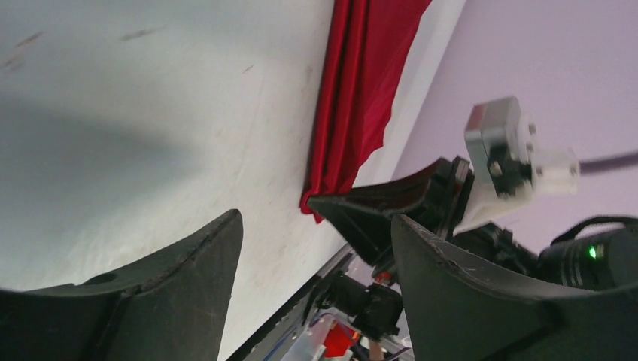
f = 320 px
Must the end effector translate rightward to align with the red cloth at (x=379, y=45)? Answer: Yep.
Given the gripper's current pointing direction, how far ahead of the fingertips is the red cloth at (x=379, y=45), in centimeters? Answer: 20 centimeters.
